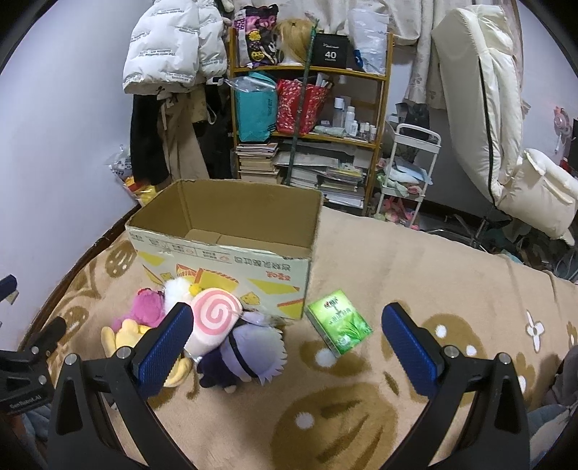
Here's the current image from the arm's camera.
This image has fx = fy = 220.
Q: please estimate depth for the spot at (x=115, y=158)
(Unit: centimeters) Roughly is fine.
A: 82
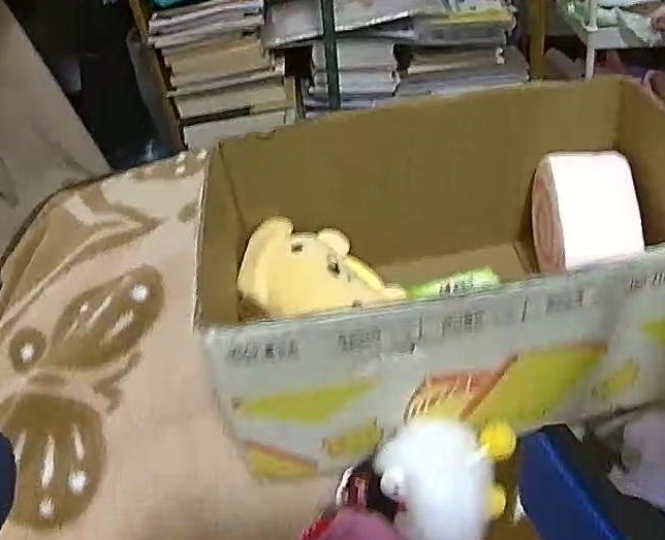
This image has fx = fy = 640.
Q: please estimate depth for the spot at (x=239, y=214)
(Unit: centimeters) Roughly is fine.
A: 36
